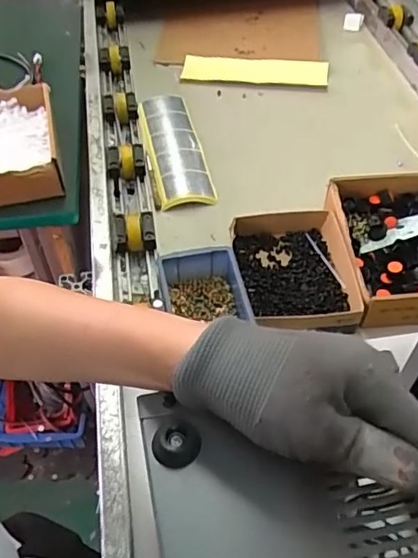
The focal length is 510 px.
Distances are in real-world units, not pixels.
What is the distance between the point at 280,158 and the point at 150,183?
0.38 meters

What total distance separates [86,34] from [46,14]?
0.15 m

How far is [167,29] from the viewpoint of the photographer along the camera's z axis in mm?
1115

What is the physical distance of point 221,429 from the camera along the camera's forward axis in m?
0.27

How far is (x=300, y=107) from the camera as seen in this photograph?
100.6 centimetres

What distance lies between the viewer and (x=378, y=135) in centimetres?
96.0

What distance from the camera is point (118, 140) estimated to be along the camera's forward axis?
32.07 inches

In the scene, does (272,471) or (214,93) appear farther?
(214,93)

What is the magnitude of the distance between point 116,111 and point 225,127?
252 millimetres

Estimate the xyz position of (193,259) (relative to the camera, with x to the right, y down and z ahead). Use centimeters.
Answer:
(-2.0, -2.4, 64.8)

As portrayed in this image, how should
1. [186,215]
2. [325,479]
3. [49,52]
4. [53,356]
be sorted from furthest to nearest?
[49,52], [186,215], [53,356], [325,479]

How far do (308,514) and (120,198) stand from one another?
1.834 ft

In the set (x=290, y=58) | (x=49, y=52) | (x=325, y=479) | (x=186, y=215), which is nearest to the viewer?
(x=325, y=479)

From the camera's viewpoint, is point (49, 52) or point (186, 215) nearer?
point (186, 215)

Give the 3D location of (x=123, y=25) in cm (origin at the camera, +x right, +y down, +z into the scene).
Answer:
(-17.3, -51.1, 106.7)

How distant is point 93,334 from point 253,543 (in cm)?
14.4

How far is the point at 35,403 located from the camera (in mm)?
1124

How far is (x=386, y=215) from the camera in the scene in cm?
72.0

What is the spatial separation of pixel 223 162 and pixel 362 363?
87.5cm

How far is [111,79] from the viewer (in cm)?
93.1

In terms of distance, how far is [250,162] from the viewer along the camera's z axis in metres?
1.06

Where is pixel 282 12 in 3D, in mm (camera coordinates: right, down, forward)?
(161, -576, 1152)

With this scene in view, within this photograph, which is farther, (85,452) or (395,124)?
(85,452)
